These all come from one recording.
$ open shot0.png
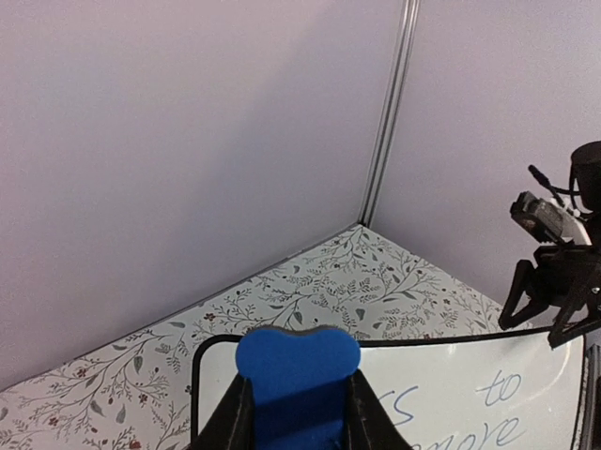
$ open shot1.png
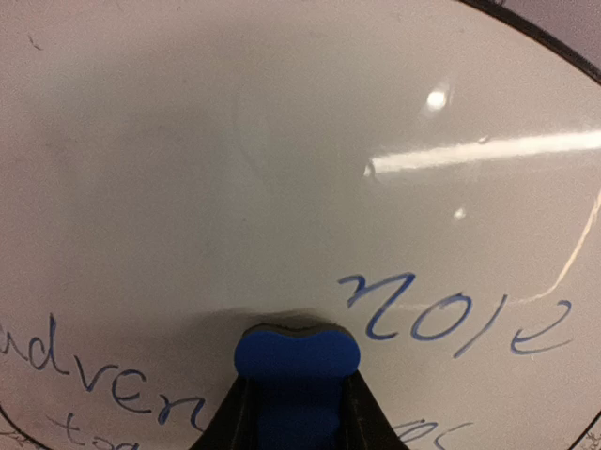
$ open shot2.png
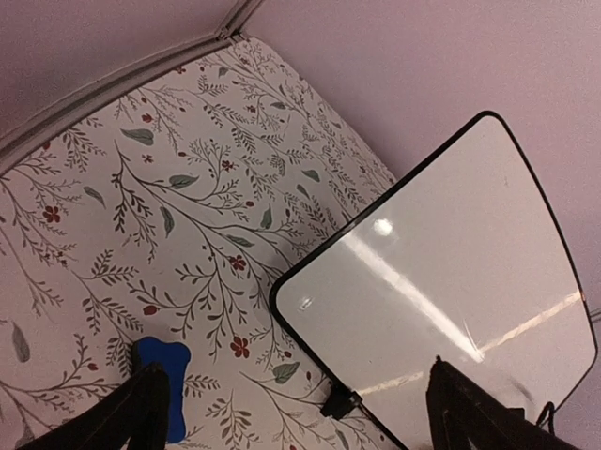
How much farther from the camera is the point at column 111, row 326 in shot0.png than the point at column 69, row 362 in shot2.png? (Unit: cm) 27.8 centimeters
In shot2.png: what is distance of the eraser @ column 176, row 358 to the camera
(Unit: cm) 18.9 centimeters
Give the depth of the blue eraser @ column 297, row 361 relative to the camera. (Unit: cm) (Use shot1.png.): 8.3 centimeters
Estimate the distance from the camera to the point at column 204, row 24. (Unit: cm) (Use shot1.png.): 7.5 centimeters
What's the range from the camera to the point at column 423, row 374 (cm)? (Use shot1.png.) 10.3 centimeters
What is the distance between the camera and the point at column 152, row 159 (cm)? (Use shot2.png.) 26.6 centimeters
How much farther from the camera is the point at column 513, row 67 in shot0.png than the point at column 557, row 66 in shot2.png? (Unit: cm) 14.2 centimeters
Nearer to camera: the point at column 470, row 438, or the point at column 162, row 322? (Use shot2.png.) the point at column 470, row 438
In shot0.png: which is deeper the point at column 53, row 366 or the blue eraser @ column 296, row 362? the point at column 53, row 366
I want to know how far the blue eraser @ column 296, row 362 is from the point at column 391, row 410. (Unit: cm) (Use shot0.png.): 19.0 centimeters
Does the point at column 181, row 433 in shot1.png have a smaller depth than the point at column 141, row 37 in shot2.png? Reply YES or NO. YES
